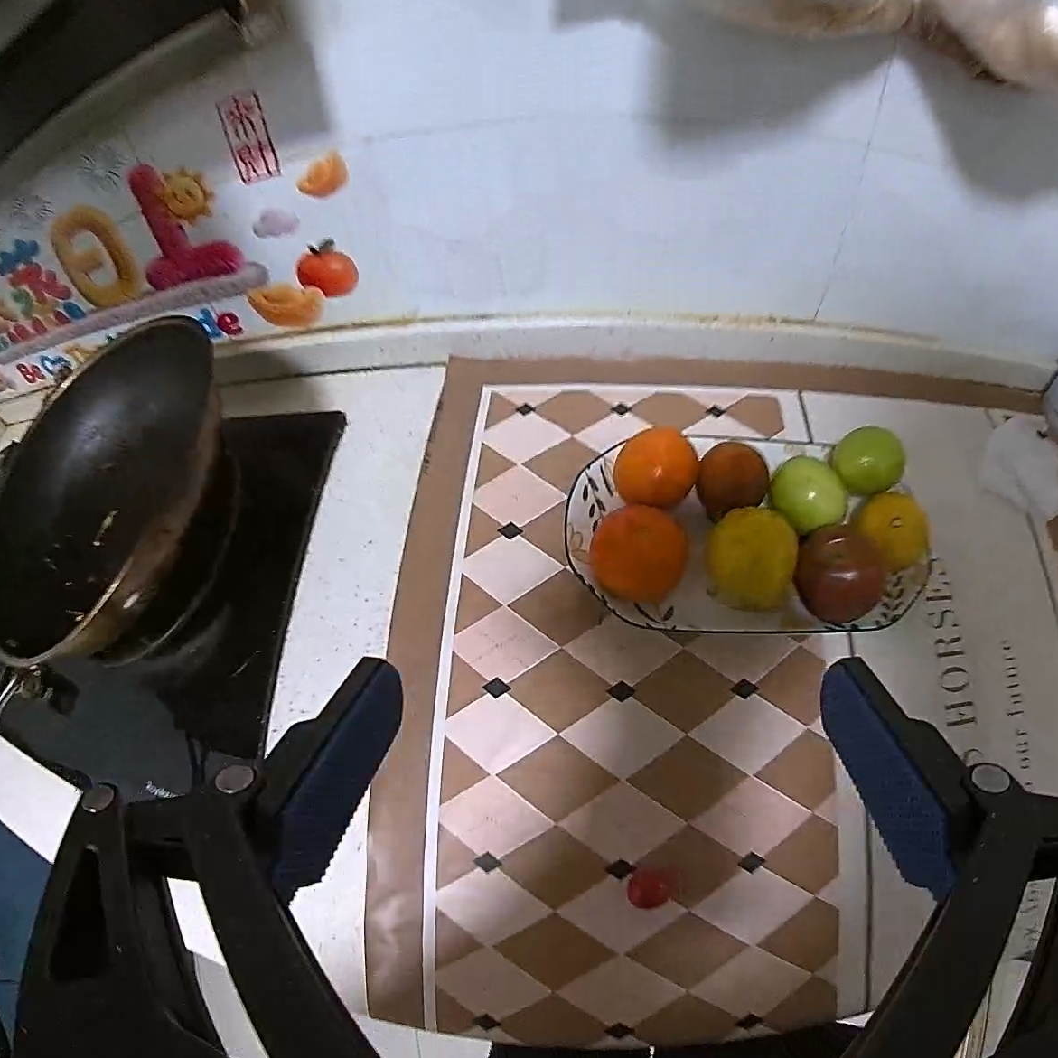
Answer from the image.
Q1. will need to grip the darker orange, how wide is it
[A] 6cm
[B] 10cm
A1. A

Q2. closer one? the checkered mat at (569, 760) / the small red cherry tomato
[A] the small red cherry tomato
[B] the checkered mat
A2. A

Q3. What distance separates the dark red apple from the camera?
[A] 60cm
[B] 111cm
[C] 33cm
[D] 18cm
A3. C

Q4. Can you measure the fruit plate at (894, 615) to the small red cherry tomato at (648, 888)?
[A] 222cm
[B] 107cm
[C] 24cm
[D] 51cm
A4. C

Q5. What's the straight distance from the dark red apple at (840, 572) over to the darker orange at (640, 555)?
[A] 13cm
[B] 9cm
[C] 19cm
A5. A

